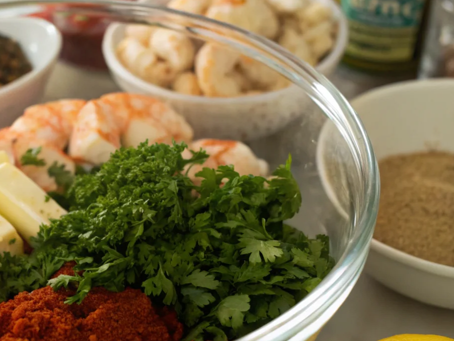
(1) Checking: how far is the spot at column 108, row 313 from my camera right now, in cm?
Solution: 38.5 centimeters.
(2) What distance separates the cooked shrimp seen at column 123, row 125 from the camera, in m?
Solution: 0.495 meters.
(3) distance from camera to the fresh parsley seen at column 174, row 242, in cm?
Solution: 40.7 centimeters.
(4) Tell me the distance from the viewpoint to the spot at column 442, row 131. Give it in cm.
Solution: 54.8 centimeters.
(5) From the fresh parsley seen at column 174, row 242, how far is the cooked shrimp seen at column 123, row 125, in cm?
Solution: 10.6 centimeters.
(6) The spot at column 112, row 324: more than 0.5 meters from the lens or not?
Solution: No.
